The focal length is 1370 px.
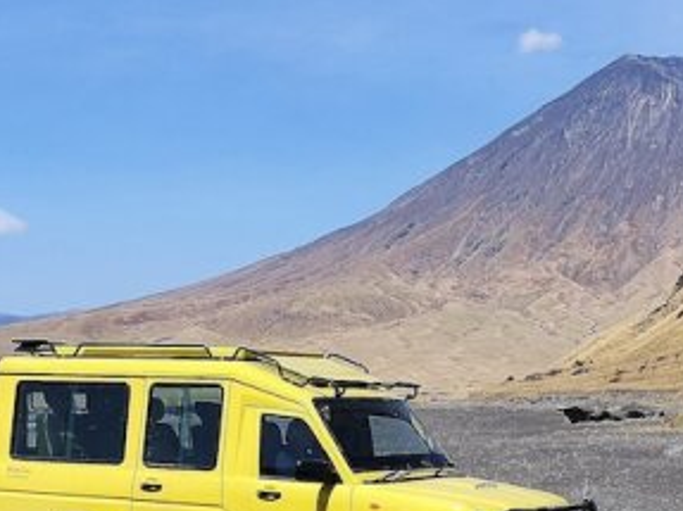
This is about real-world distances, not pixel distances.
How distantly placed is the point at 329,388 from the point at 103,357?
2235 mm

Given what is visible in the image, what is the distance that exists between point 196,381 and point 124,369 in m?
0.79

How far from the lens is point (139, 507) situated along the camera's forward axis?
11.9m

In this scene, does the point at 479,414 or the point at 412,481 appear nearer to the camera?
the point at 412,481

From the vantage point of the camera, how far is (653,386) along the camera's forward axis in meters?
71.7

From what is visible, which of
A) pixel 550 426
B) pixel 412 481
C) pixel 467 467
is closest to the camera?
pixel 412 481

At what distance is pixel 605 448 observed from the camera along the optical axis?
36.6 m

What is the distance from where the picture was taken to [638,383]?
75432mm

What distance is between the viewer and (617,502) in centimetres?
2165

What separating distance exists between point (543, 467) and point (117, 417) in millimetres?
18790

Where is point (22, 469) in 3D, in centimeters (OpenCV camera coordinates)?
(-281, 190, 1261)

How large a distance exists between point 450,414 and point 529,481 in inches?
1456

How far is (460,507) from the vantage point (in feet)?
34.7

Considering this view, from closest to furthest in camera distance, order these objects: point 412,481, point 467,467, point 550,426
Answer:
point 412,481 → point 467,467 → point 550,426

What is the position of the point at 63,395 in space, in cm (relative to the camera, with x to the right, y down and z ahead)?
(-246, 125, 1256)

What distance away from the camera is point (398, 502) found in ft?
35.3

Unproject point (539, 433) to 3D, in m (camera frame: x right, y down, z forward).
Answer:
(6.69, 6.05, 46.09)

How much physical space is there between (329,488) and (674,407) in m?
47.7

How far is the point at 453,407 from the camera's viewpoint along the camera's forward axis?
72.4 metres

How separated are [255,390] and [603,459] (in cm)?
2163

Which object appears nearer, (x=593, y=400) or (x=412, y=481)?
(x=412, y=481)

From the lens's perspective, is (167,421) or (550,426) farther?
(550,426)

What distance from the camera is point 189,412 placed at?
11.9 metres
